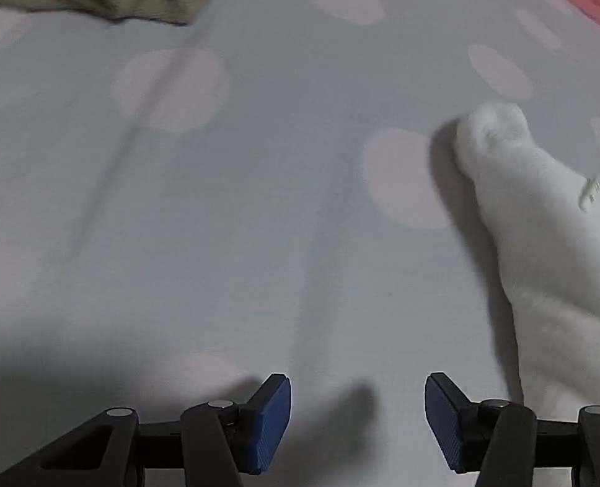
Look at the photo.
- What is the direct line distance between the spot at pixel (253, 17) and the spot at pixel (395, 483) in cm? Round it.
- 28 centimetres
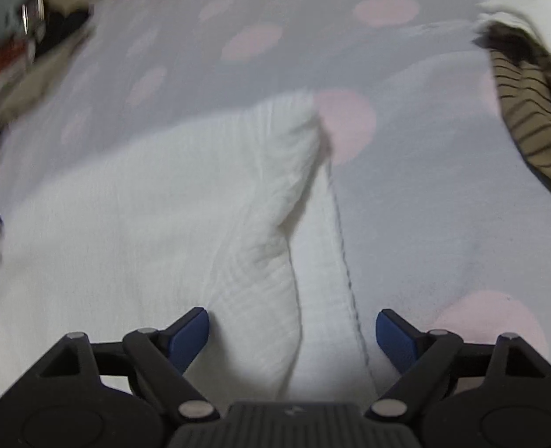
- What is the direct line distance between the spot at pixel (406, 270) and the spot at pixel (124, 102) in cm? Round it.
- 37 centimetres
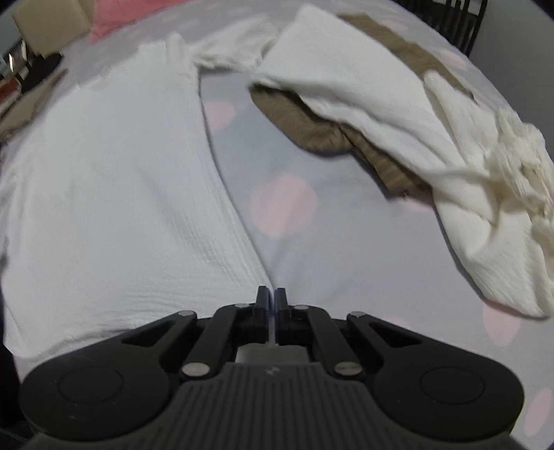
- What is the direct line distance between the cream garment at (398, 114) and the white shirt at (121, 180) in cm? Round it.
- 35 centimetres
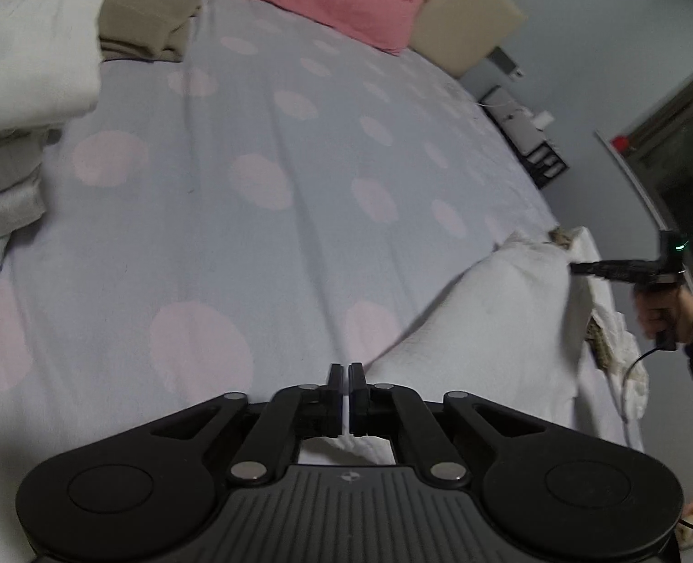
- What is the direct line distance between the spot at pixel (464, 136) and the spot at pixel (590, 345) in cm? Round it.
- 62 centimetres
